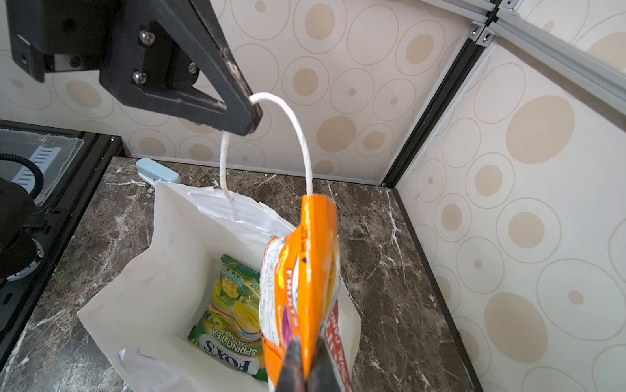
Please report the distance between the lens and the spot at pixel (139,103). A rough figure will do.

Roughly 15 centimeters from the viewpoint.

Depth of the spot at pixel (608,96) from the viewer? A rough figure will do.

The spot at pixel (608,96) sits about 35 centimeters away.

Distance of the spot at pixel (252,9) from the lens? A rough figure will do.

It's about 48 centimeters away.

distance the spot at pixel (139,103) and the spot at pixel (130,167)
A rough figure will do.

They're about 52 centimeters apart.

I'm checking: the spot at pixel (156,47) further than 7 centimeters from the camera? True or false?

True.

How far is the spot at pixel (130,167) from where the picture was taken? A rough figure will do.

That's 57 centimeters.

